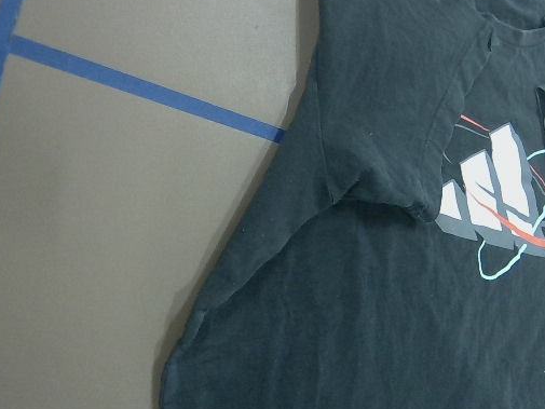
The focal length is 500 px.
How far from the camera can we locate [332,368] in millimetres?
320

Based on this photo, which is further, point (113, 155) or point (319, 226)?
point (319, 226)

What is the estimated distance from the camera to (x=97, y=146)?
0.851ft

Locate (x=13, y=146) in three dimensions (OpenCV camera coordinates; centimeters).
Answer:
(-12.4, -2.8, 23.8)

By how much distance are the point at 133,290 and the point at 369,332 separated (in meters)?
0.162

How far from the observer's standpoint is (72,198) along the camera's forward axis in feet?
0.822

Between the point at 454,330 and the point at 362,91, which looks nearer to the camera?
the point at 362,91

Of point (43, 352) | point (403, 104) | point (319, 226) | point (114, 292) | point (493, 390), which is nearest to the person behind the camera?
point (43, 352)

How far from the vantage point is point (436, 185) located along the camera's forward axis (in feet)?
1.245

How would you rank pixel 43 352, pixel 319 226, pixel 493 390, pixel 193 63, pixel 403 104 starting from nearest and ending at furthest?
pixel 43 352, pixel 193 63, pixel 319 226, pixel 403 104, pixel 493 390

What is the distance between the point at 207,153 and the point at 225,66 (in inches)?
2.23

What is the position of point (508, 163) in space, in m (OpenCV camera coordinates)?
(0.209, -0.036, 0.446)

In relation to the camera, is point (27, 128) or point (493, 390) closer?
point (27, 128)

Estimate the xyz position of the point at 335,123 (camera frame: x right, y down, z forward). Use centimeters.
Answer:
(4.1, -5.4, 33.2)

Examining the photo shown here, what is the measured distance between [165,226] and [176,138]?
0.050 meters

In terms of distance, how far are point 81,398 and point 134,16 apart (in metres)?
0.202

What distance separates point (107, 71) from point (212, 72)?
6.2cm

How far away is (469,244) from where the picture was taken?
0.406 metres

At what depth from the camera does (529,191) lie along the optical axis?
1.504 ft

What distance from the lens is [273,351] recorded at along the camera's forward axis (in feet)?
0.978

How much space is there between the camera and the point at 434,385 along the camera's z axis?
368mm

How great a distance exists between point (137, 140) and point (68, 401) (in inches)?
5.30

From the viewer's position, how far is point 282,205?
30.6 cm
